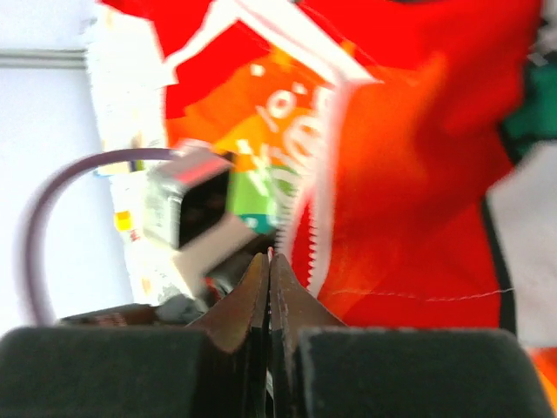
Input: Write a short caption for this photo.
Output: Gripper over colourful fabric
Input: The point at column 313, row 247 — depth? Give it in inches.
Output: 8.4 inches
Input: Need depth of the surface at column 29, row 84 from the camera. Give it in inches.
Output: 31.1 inches
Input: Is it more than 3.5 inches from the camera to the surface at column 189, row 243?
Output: Yes
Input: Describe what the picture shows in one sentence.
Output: A dark gripper points at a blurry pile of bright red and multicoloured fabric-like material, with a grey and black object and a curved cable to the left.
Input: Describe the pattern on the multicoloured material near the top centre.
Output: White lettering on rainbow-like colour bands
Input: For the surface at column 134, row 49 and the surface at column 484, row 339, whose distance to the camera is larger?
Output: The surface at column 134, row 49
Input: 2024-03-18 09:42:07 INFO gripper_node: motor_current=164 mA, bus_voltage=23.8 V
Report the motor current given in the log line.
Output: The motor current is 164 mA.
